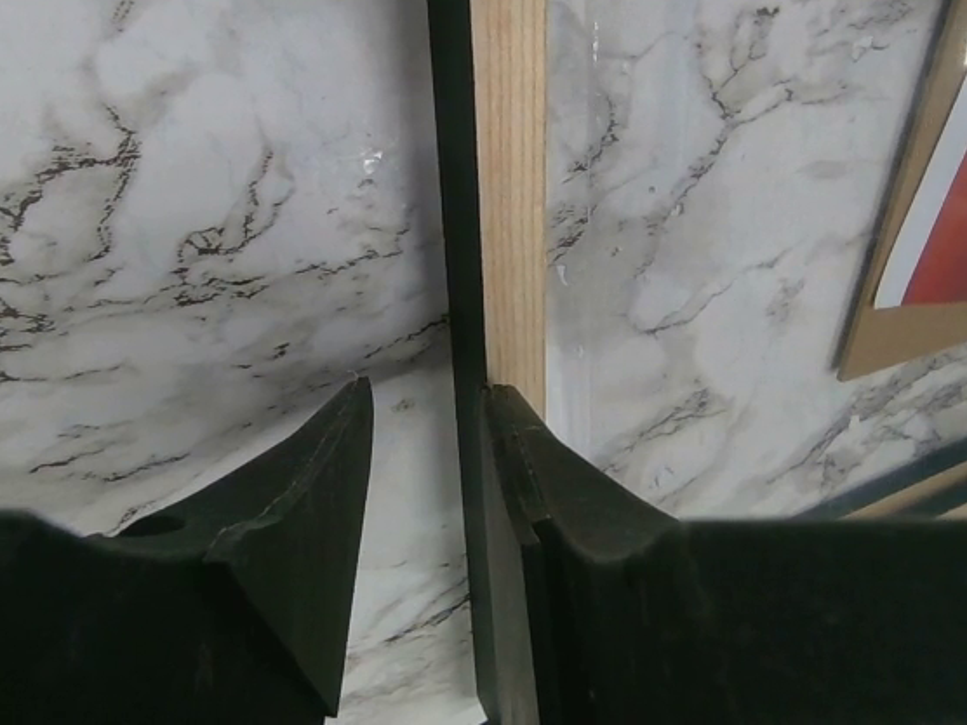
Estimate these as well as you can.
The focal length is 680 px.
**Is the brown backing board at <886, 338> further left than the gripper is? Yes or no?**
No

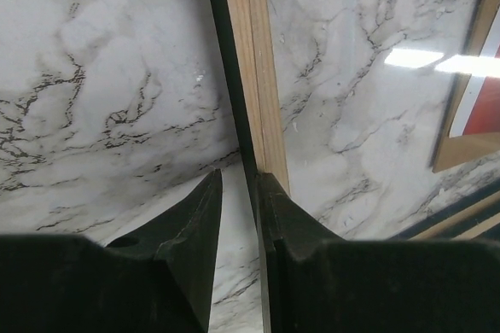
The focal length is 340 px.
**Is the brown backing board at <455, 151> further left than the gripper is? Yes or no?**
No

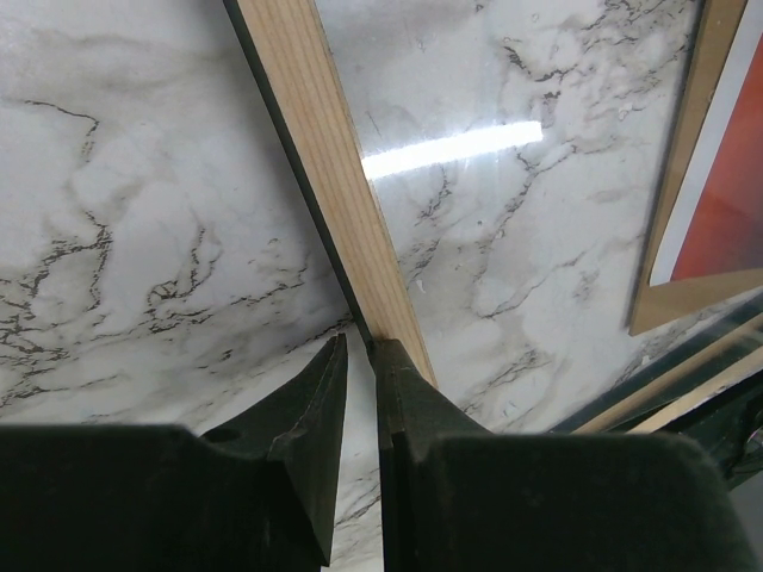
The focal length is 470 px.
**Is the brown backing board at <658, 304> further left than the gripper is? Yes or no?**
No

